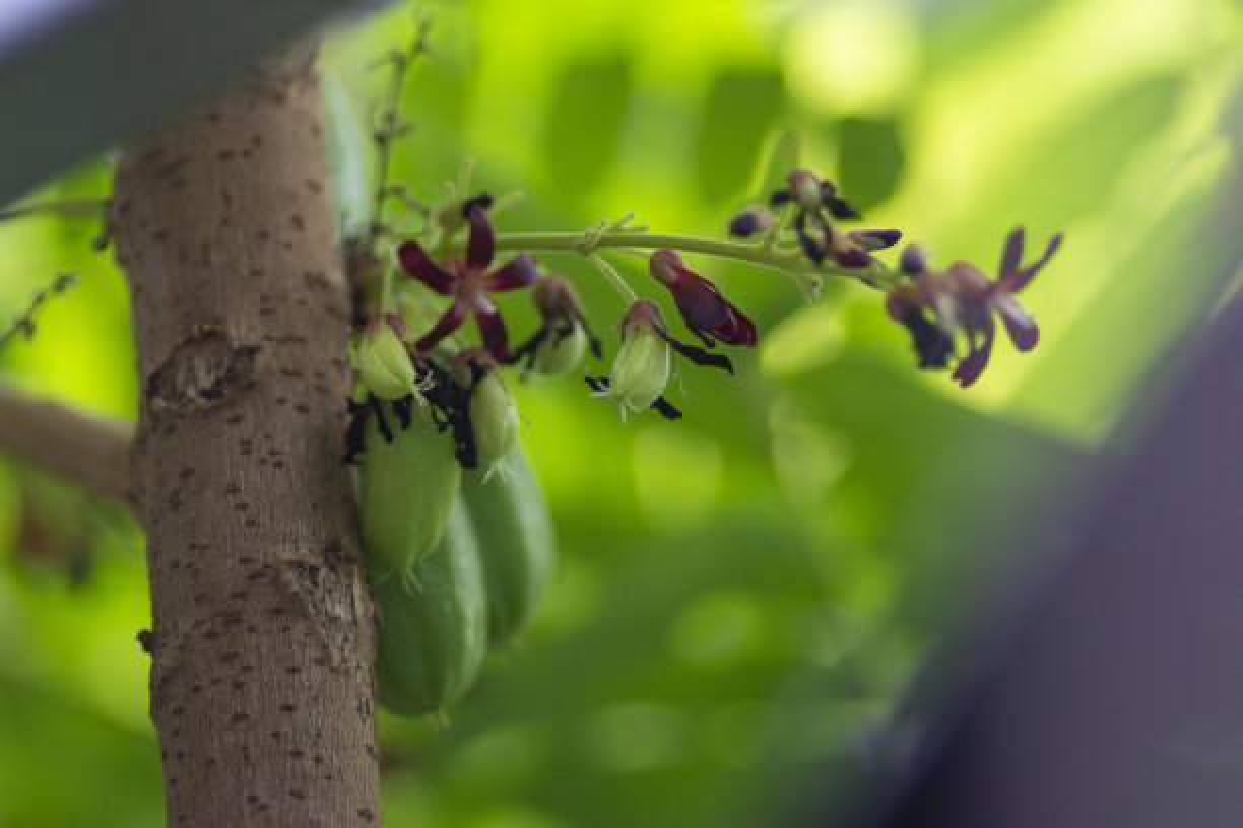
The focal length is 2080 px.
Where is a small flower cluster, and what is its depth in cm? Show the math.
Position in the image: (642, 323)
Edge pixels: (362, 348), (1051, 256)
Apparent size = sqrt((1051 - 362)^2 + (348 - 256)^2) = 695 px
True size: about 10.7 cm
Distance = focal length * true size / apparent size = 2080 * 10.7 / 695 = 32.0 cm
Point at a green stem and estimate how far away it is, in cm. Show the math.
Position in the image: (689, 246)
Edge pixels: (437, 250), (892, 274)
Apparent size = sqrt((892 - 437)^2 + (274 - 250)^2) = 456 px
True size: about 6.9 cm
Distance = focal length * true size / apparent size = 2080 * 6.9 / 456 = 31.5 cm
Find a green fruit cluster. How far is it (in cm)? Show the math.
Position in the image: (445, 563)
Edge pixels: (441, 709), (449, 441)
Apparent size = sqrt((449 - 441)^2 + (709 - 441)^2) = 268 px
True size: about 4.6 cm
Distance = focal length * true size / apparent size = 2080 * 4.6 / 268 = 35.7 cm
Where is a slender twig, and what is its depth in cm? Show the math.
Position in the image: (393, 124)
Edge pixels: (368, 250), (425, 17)
Apparent size = sqrt((425 - 368)^2 + (250 - 17)^2) = 240 px
True size: about 4.6 cm
Distance = focal length * true size / apparent size = 2080 * 4.6 / 240 = 39.9 cm
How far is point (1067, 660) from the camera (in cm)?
45.5
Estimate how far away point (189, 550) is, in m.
0.32
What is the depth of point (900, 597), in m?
0.53
